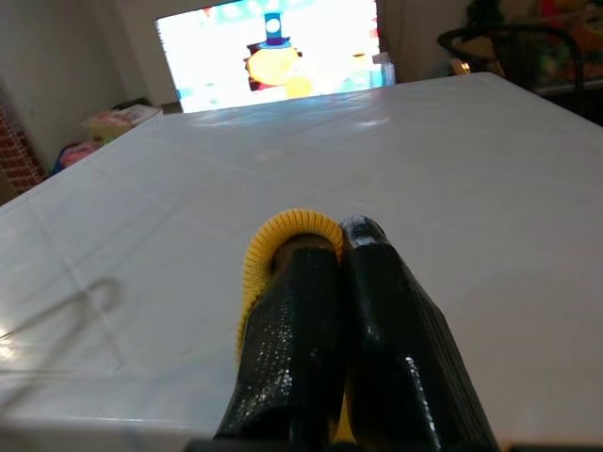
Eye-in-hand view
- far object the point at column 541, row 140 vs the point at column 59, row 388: The point at column 541, row 140.
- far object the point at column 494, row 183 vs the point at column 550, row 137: The point at column 550, row 137.
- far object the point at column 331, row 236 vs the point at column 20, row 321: The point at column 20, row 321.
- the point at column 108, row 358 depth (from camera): 0.238 metres.
